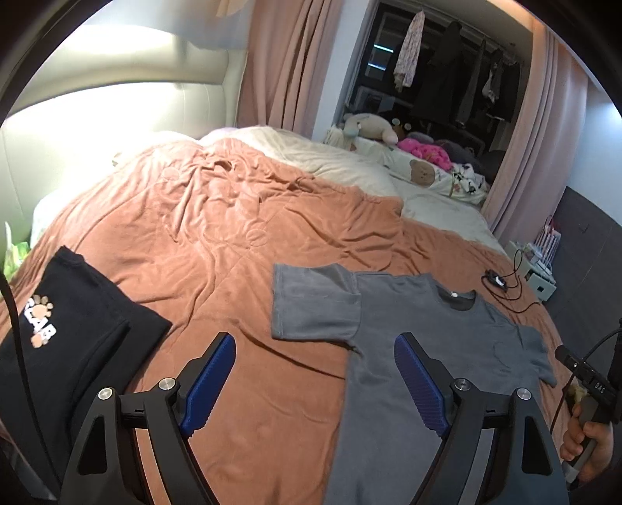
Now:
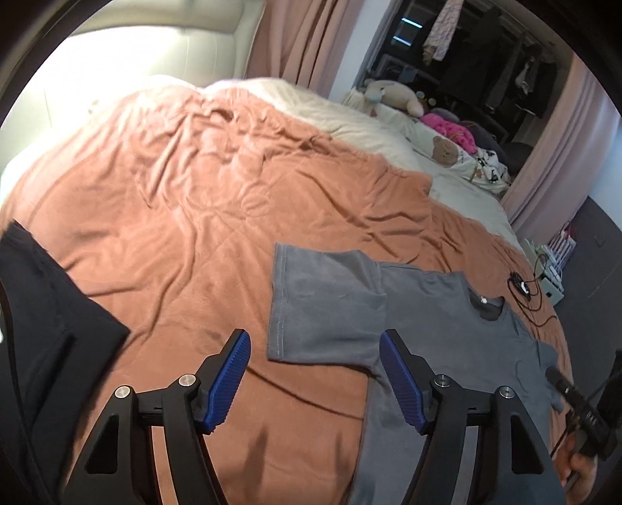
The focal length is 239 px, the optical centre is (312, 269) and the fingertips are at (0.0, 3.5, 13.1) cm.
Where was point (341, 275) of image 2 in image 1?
[323, 282]
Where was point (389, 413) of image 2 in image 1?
[365, 373]
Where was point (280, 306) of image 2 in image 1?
[279, 303]
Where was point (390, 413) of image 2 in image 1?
[365, 373]
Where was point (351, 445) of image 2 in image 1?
[336, 397]
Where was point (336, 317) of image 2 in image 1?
[321, 310]
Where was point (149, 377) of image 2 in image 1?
[186, 353]
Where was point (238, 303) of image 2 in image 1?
[249, 303]
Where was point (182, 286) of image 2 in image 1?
[208, 294]
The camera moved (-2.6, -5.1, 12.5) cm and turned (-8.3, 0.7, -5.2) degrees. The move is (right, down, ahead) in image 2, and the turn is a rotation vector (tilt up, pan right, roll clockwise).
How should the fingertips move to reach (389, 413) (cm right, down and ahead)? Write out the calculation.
Same point in image 1: (365, 373)
Lens distortion: too large to triangulate
Estimated depth ~ 23.1 cm
Right of the camera ~ 9.0 cm
Down from the camera ~ 16.8 cm
Offset = (right, down, depth) - fingertips = (9.0, 16.8, 23.1) - (0.0, 3.5, 13.1) = (9.0, 13.3, 10.0) cm
Would closing now pinch that exact spot? no
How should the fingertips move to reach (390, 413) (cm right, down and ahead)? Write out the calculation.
Same point in image 1: (365, 373)
Lens distortion: too large to triangulate
Estimated depth ~ 23.1 cm
Right of the camera ~ 9.0 cm
Down from the camera ~ 16.9 cm
Offset = (right, down, depth) - fingertips = (9.0, 16.9, 23.1) - (0.0, 3.5, 13.1) = (9.0, 13.4, 10.0) cm
Would closing now pinch that exact spot? no
